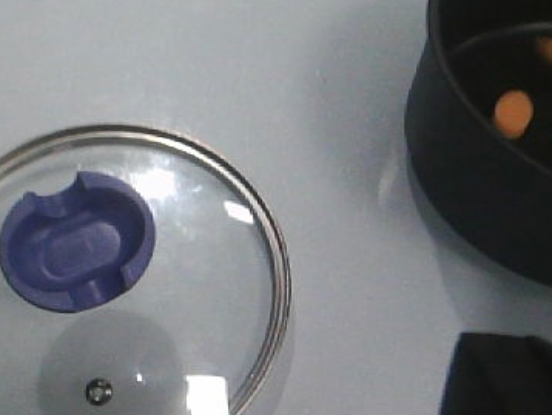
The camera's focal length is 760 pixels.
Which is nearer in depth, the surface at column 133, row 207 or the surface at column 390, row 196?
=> the surface at column 133, row 207
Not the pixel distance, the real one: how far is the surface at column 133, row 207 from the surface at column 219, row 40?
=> 147 mm
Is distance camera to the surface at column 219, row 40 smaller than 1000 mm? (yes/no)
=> yes
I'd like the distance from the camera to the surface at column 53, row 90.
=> 390 mm
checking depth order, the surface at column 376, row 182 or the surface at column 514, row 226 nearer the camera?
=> the surface at column 514, row 226
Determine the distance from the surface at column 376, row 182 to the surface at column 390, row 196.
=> 10 mm
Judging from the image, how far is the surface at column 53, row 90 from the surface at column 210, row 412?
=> 188 mm
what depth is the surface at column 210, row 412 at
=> 316 mm
